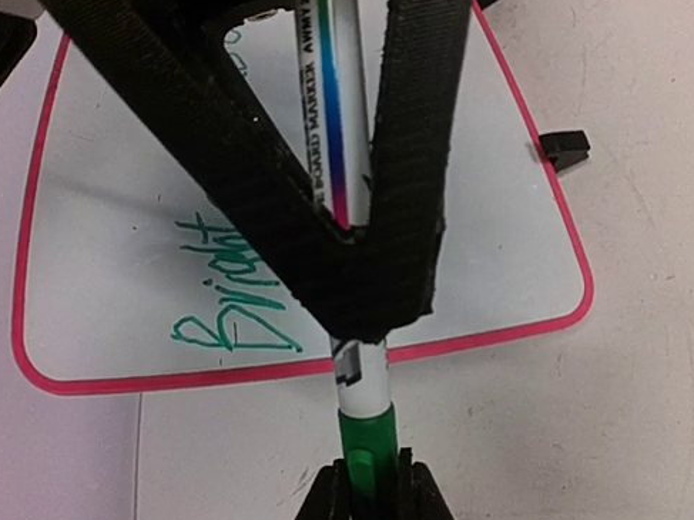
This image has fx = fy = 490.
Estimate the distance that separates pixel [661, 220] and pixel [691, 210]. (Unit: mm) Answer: 19 millimetres
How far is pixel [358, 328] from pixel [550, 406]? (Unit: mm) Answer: 235 millimetres
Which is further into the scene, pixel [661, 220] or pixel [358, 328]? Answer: pixel [661, 220]
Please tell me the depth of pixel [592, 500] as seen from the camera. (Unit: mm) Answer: 235 millimetres
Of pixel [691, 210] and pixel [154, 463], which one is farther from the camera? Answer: pixel [154, 463]
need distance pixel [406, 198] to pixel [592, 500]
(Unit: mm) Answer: 262 millimetres
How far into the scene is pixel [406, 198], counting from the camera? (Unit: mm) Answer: 68 millimetres
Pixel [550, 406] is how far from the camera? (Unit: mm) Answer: 264 millimetres
